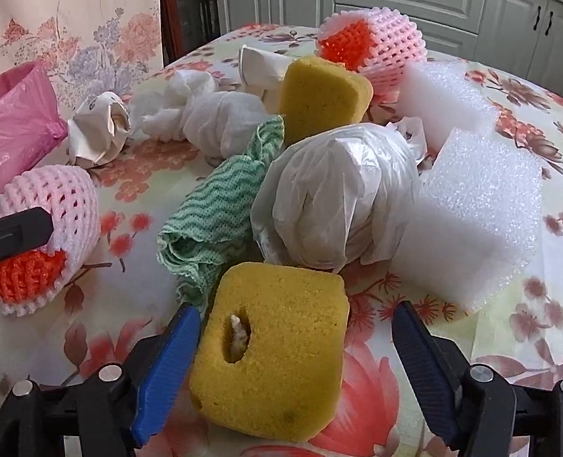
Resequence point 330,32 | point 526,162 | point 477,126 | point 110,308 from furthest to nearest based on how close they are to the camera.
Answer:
1. point 330,32
2. point 477,126
3. point 110,308
4. point 526,162

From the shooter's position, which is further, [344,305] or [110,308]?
[110,308]

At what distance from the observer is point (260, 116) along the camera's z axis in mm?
192

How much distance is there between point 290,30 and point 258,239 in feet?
1.369

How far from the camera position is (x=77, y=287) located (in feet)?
0.549

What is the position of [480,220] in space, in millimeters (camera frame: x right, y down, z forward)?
(72, -3, 103)

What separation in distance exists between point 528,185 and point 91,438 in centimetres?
17.2

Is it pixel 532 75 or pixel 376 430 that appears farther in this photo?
pixel 532 75

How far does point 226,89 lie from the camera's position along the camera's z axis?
1.010 ft

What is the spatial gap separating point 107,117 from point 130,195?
0.197 ft

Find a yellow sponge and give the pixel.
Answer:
[274, 348]

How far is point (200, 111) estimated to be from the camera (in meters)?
0.205

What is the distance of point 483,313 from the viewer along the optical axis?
0.140 meters

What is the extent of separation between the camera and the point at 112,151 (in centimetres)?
22.9

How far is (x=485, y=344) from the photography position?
130 millimetres

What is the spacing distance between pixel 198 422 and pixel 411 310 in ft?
0.324

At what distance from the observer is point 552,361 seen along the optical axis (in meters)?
0.116

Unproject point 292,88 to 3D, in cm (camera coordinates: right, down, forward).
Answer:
(0.6, -8.2, 18.1)
